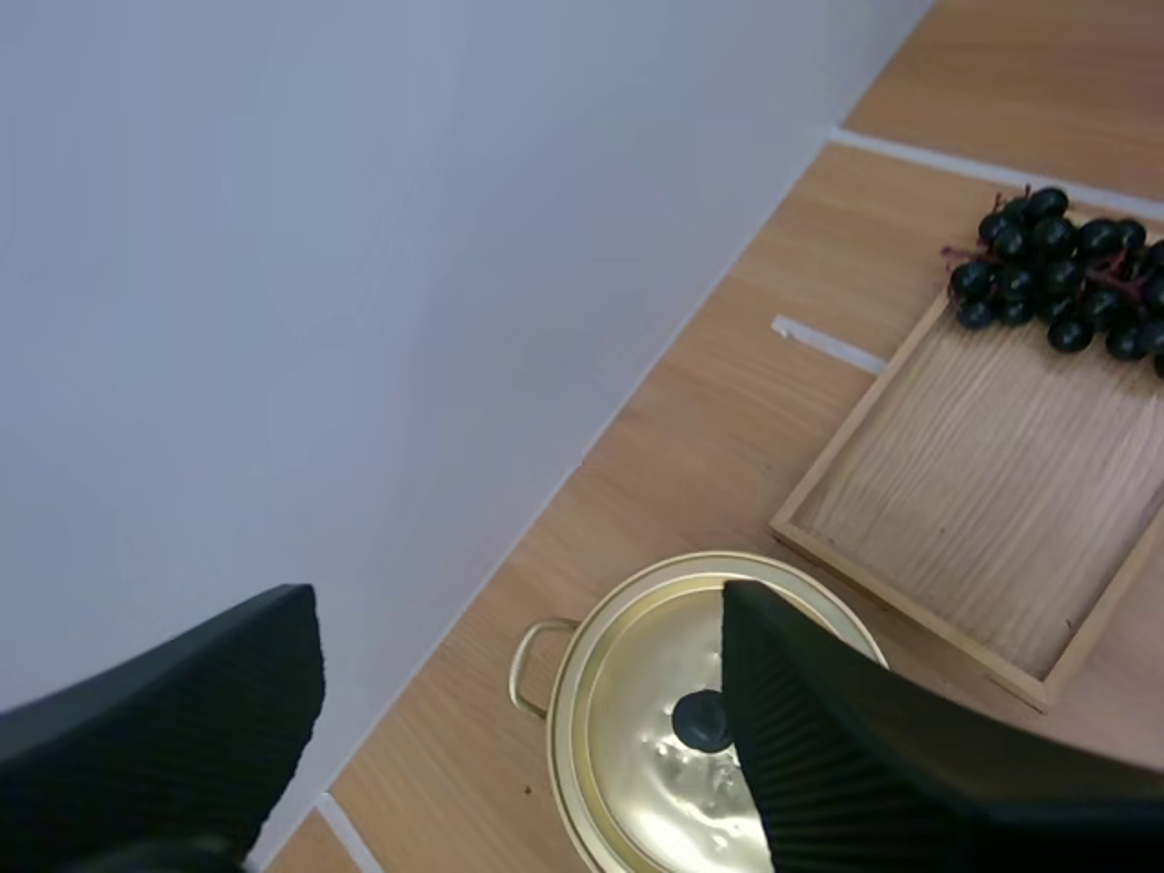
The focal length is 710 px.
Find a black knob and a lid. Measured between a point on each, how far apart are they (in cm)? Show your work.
Black knob: pixel (697, 719), depth ≈ 30.8 cm
Lid: pixel (644, 764), depth ≈ 33.5 cm
Offset across the image ≈ 3.9 cm
Depth offset = 33.5 − 30.8 = 2.7 cm
Total distance = √(offset across the image² + depth offset²) = √(3.9² + 2.7²) = 4.7 cm
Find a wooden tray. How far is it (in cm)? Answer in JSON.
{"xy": [984, 491], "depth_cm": 38.7}
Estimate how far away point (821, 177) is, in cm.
53.6
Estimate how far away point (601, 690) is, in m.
0.36
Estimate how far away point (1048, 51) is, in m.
0.50
